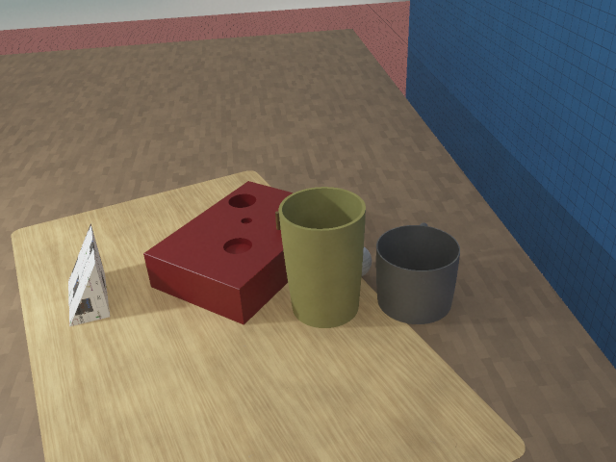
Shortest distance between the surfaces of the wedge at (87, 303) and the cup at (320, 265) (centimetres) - 20cm
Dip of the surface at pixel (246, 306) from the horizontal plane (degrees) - 90°
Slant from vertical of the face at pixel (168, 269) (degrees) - 0°
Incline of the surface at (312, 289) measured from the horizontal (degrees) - 87°
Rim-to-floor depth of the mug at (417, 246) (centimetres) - 6cm
